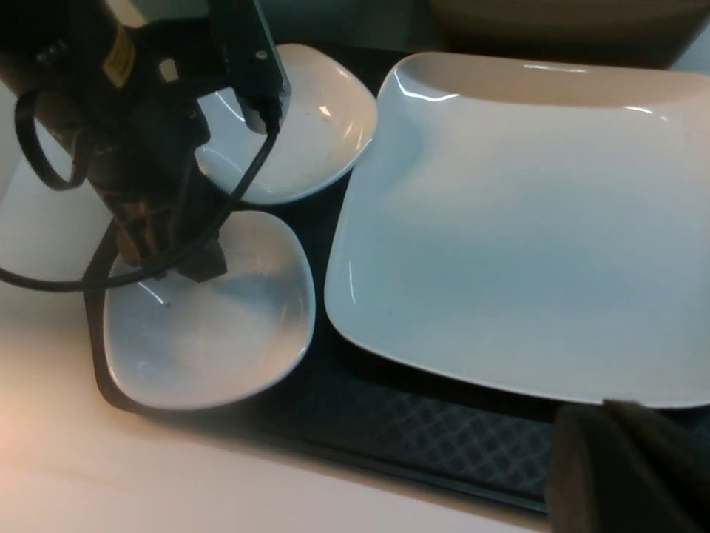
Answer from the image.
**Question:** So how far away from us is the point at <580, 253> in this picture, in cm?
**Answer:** The camera is 41.4cm from the point at <580, 253>.

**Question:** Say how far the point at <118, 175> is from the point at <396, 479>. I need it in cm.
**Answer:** About 21.3cm, straight-line.

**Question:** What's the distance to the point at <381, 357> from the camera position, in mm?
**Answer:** I'd estimate 395mm.

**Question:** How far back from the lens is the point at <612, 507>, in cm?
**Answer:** 8.4cm or so.

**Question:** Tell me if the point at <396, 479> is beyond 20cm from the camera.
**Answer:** Yes

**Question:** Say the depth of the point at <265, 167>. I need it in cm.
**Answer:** Its depth is about 47.0cm.

